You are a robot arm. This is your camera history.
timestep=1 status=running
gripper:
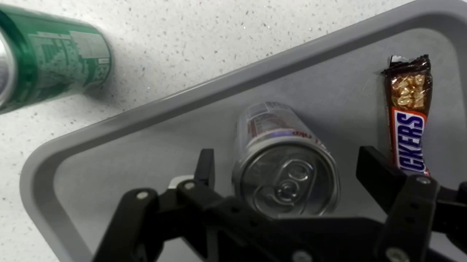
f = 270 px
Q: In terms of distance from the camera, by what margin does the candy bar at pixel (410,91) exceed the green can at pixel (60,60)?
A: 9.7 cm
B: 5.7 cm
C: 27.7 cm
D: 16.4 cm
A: B
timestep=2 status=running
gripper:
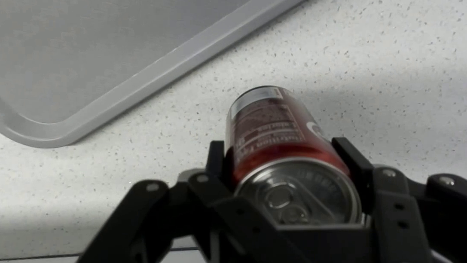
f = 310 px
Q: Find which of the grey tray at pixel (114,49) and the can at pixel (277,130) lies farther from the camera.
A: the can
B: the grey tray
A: B
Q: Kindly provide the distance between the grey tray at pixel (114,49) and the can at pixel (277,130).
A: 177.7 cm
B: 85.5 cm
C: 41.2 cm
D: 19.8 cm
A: D
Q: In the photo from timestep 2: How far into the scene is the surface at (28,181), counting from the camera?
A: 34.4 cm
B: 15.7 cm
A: A
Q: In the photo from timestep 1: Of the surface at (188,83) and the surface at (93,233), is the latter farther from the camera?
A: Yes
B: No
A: A
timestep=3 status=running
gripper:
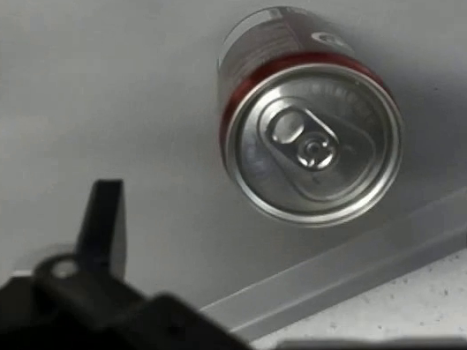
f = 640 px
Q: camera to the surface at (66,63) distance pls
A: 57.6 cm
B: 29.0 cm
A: B
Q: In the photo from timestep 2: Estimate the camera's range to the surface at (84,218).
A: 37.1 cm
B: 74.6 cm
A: A
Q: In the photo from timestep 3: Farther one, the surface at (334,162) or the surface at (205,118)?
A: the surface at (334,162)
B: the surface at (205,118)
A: B
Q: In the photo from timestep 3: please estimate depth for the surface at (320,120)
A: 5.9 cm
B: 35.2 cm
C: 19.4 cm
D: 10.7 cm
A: C
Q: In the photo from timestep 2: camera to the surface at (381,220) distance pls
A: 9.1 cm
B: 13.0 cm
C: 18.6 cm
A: A
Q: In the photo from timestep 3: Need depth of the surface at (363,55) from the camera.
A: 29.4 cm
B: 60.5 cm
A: A
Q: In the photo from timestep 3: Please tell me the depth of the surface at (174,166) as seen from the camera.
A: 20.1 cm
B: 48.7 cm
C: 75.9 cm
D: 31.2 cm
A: D
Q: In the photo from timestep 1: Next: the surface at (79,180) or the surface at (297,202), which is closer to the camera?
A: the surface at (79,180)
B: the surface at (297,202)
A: B
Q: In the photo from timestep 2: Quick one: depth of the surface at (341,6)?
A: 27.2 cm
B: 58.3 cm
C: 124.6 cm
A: A
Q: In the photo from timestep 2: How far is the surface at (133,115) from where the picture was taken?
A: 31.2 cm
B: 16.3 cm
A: A
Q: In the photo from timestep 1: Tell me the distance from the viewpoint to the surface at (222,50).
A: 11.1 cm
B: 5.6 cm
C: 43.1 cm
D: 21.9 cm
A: D
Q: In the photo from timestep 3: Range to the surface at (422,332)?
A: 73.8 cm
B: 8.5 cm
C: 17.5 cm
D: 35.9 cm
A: D
